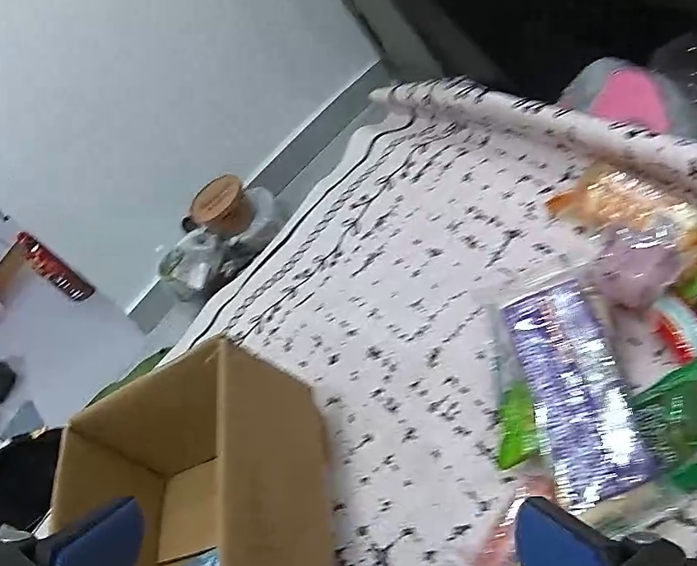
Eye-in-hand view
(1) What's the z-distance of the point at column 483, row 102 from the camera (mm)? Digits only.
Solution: 407
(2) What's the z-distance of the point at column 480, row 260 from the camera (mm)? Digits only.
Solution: 390
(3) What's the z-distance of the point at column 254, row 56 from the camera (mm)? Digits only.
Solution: 1368
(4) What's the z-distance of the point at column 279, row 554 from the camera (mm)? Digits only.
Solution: 267
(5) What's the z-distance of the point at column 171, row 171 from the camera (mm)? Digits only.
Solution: 1377
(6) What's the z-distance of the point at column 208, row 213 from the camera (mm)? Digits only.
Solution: 1318
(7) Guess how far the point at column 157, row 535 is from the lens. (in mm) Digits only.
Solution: 393
